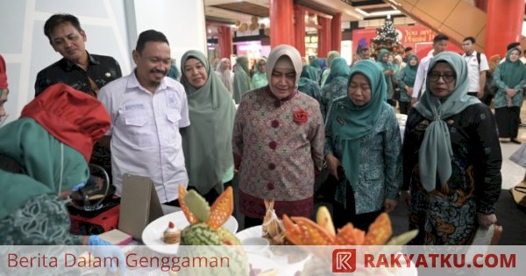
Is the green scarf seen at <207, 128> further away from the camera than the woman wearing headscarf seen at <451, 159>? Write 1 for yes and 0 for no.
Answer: 1
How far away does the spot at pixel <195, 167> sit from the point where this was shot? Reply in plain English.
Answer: From the lens, the spot at pixel <195, 167> is about 3.13 m away.
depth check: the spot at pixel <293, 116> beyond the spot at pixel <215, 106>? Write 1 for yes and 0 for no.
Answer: 0
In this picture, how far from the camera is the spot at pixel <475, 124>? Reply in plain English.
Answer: The depth of the spot at pixel <475, 124> is 2.30 m.
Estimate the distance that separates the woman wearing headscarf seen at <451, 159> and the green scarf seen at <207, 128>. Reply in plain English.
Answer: The distance of the woman wearing headscarf seen at <451, 159> from the green scarf seen at <207, 128> is about 1.58 m.
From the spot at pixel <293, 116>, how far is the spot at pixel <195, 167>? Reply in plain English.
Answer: The 3D distance between the spot at pixel <293, 116> and the spot at pixel <195, 167> comes to 1.00 m.
